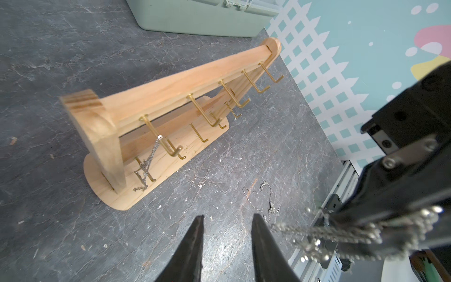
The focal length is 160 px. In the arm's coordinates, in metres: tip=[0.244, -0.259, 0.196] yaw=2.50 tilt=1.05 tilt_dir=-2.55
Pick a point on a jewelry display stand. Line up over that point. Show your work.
Jewelry display stand: pixel (162, 110)
Where the gripper would land: (168, 226)
Gap right in the image ~ -0.048 m
Gap up in the image ~ 0.070 m
Image right, in the arm's axes = (cos(yaw), sin(yaw)) = (cos(2.50), sin(2.50)) = (-0.801, 0.598)
Image up, in the arm's axes = (-sin(yaw), cos(yaw)) = (-0.598, -0.801)
Move = gap right * image right + gap up * image up = -0.048 * (-0.801, 0.598) + 0.070 * (-0.598, -0.801) = (-0.003, -0.085) m
Goal = tip + move = (0.244, -0.259) + (-0.003, -0.085) = (0.241, -0.344) m
Length of the move = sqrt((-0.003)**2 + (-0.085)**2) = 0.085 m
Lined up already (within 0.02 m)? 0.085 >= 0.02, so no
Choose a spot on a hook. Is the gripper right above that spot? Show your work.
Hook: pixel (260, 63)
Where the gripper would land: (168, 226)
Gap right in the image ~ 0.052 m
Gap up in the image ~ 0.173 m
Image right, in the arm's axes = (cos(yaw), sin(yaw)) = (cos(2.50), sin(2.50)) = (-0.801, 0.598)
Image up, in the arm's axes = (-sin(yaw), cos(yaw)) = (-0.598, -0.801)
Move = gap right * image right + gap up * image up = 0.052 * (-0.801, 0.598) + 0.173 * (-0.598, -0.801) = (-0.145, -0.107) m
Goal = tip + move = (0.244, -0.259) + (-0.145, -0.107) = (0.099, -0.366) m
Length of the move = sqrt((-0.145)**2 + (-0.107)**2) = 0.180 m
Lined up (within 0.02 m)? 0.180 >= 0.02, so no
